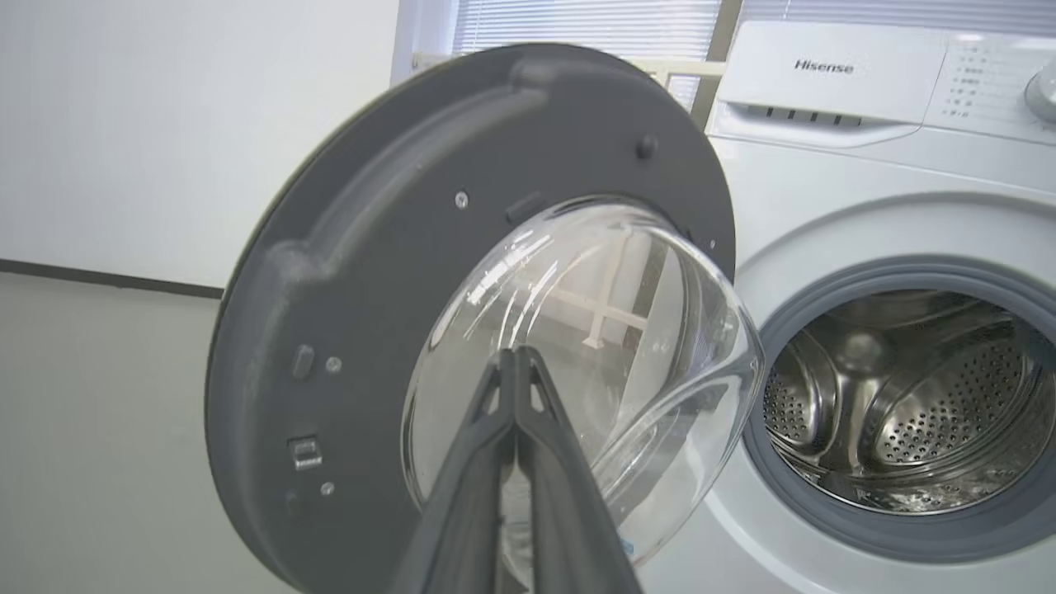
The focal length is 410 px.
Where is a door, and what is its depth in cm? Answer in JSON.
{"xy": [371, 289], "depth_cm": 17.6}
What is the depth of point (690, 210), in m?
0.308
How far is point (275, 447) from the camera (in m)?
0.169
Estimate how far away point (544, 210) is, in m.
0.210
